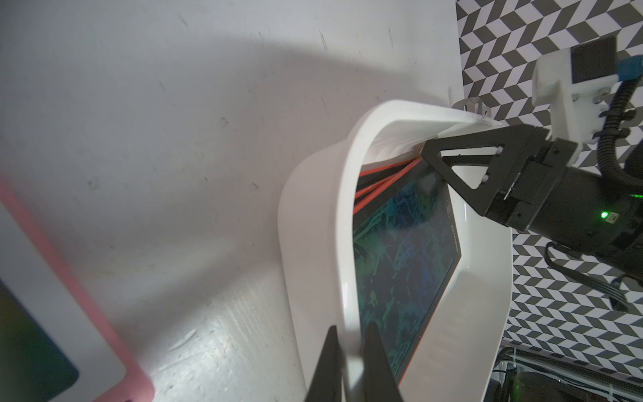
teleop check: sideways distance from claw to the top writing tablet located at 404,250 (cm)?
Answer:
5.1 centimeters right
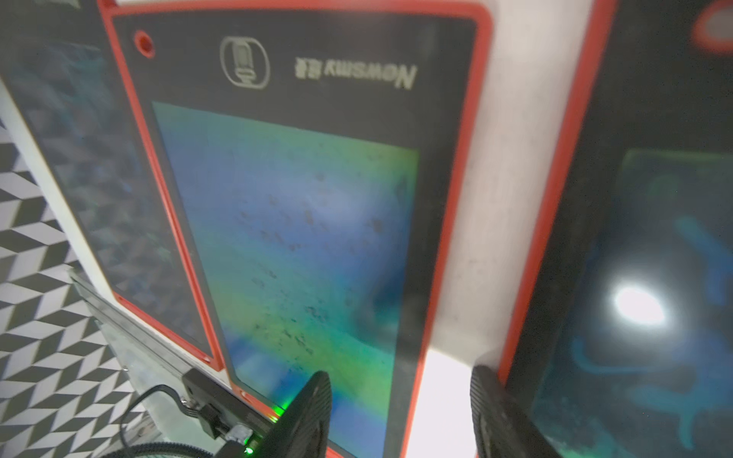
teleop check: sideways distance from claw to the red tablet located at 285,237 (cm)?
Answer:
3.7 centimeters left
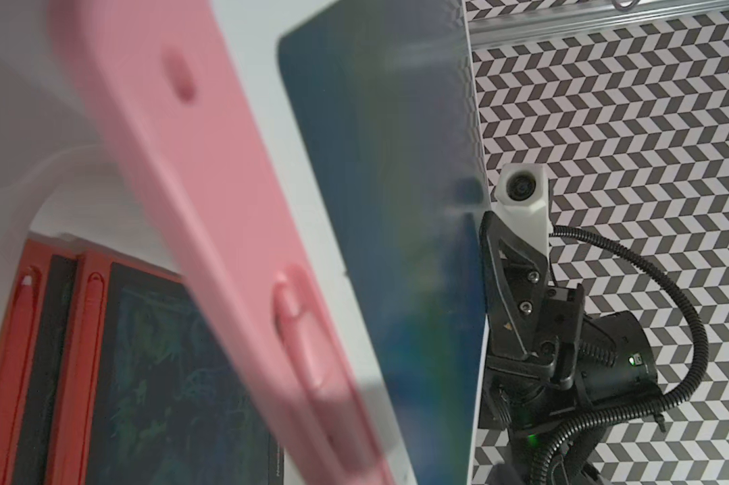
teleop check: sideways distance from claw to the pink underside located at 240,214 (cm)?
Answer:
1.6 centimeters left
